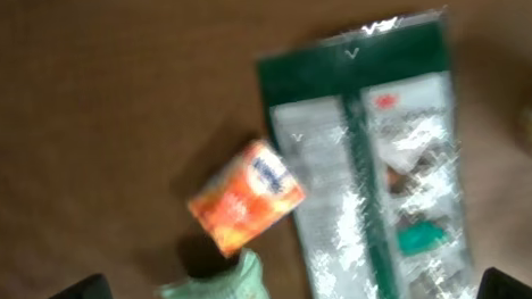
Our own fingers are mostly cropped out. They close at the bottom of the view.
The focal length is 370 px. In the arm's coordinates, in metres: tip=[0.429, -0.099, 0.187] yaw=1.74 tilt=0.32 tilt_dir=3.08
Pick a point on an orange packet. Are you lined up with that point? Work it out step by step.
Orange packet: at (252, 194)
Going straight down, the gripper lands at: (279, 176)
Error right in the image ≈ -0.017 m
Error up in the image ≈ -0.013 m
Image right, in the arm's axes = (cos(yaw), sin(yaw)) = (cos(1.74), sin(1.74)) = (-0.168, 0.986)
Image up, in the arm's axes = (-sin(yaw), cos(yaw)) = (-0.986, -0.168)
Move = error right × image right + error up × image up = -0.017 × (-0.168, 0.986) + (-0.013) × (-0.986, -0.168) = (0.016, -0.015) m
New position = tip + move = (0.429, -0.099) + (0.016, -0.015) = (0.445, -0.114) m
Length of the move = √(0.016² + (-0.015)²) = 0.022 m
Lined up (within 0.02 m)? 0.022 ≥ 0.02, so no
